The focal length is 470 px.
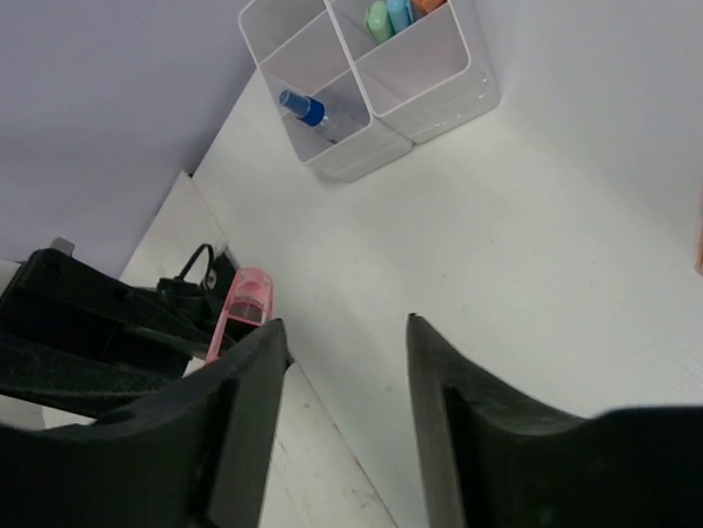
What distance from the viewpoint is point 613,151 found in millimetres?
344

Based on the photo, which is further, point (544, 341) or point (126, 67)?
point (126, 67)

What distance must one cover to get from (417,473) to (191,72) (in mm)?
572

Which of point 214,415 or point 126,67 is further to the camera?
point 126,67

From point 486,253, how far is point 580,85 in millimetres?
153

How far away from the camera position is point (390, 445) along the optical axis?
0.430 m

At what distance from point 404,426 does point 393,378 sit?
0.045 metres

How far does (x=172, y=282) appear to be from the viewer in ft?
1.624

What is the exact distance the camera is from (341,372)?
479 millimetres

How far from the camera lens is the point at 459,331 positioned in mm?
403

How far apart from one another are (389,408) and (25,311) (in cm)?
31.0

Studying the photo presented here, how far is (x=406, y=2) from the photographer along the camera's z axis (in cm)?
35.2

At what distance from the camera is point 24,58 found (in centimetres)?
52.8

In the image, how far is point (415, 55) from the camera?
40.1 centimetres

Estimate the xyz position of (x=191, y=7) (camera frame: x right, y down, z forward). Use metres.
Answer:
(-0.200, -0.320, 0.581)

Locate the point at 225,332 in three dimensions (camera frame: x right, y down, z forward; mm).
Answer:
(-65, 35, 239)

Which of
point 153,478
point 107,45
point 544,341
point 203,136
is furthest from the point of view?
point 203,136

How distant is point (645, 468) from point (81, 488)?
0.053 m

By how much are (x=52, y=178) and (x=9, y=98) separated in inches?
4.56

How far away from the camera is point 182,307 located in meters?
0.479

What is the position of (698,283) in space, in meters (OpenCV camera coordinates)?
(0.230, 0.013, 0.299)

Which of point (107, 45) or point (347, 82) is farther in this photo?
point (107, 45)

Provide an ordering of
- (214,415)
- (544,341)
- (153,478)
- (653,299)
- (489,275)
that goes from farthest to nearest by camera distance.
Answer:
(489,275) → (544,341) → (653,299) → (214,415) → (153,478)
